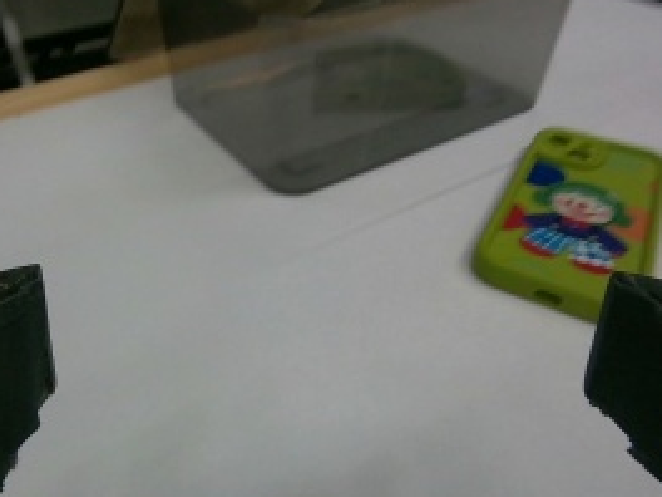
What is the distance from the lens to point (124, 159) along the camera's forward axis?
1.084 ft

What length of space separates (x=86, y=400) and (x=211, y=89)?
20.3cm

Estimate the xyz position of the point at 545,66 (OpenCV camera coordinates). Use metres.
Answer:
(0.141, -0.121, 0.385)

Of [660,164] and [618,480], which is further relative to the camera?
[660,164]

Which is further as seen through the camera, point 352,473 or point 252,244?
point 252,244

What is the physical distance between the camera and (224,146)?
0.341 meters

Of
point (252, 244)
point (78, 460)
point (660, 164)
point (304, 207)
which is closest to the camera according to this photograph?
point (78, 460)

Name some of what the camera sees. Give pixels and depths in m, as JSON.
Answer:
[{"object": "phone", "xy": [575, 219], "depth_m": 0.290}, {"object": "box", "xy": [364, 69], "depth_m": 0.284}]

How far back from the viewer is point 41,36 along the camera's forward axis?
1441mm

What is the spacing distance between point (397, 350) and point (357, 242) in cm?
7.0

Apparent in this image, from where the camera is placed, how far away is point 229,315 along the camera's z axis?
0.238m

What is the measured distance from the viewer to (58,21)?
1.458m

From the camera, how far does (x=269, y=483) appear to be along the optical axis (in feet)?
0.596

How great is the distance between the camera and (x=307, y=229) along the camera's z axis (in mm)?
287

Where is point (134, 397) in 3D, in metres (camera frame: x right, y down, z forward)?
(-0.077, 0.058, 0.202)

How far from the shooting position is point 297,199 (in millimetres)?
308

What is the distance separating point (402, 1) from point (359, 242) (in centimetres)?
11.9

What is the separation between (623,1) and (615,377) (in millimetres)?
640
